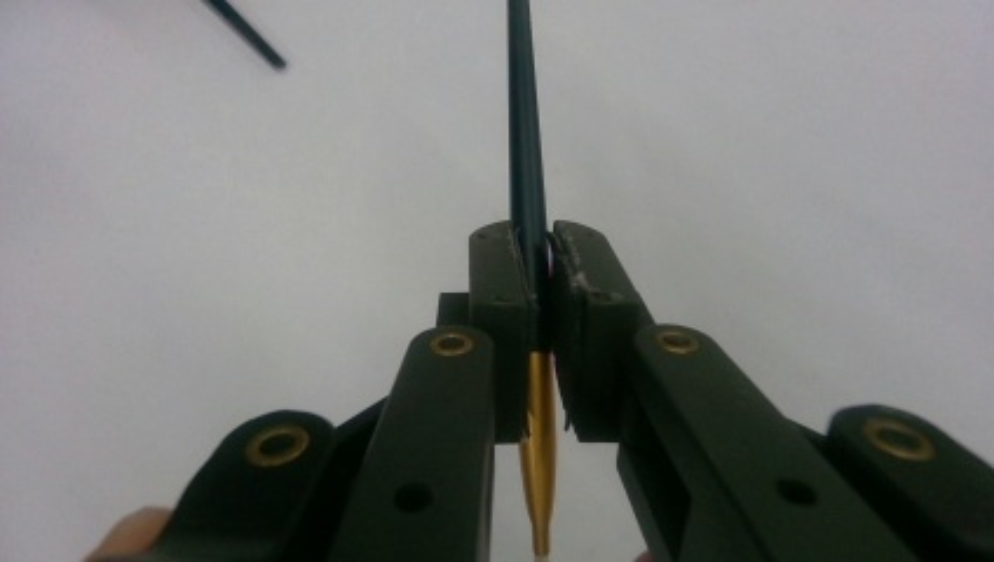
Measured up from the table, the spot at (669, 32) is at 0.0 cm.
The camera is 18.2 cm above the table.
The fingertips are 7.4 cm off the table.
